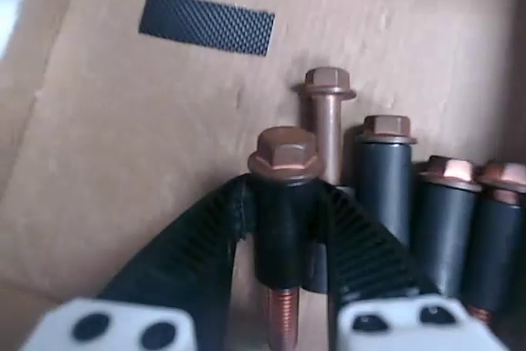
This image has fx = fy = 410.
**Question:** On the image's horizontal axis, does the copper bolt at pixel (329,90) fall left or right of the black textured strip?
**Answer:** right

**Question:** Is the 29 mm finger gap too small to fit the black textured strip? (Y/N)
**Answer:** N

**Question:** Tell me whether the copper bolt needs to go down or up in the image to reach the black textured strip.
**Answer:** up

